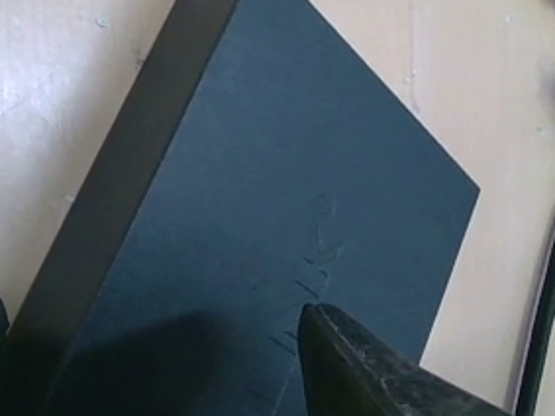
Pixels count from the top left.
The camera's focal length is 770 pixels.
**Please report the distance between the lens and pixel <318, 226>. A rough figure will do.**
Around 7in.

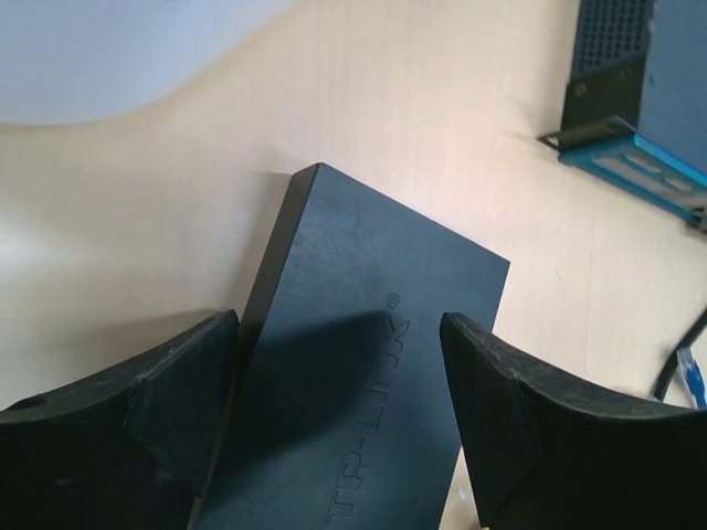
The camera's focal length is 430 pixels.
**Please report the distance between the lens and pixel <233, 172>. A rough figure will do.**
Around 6in.

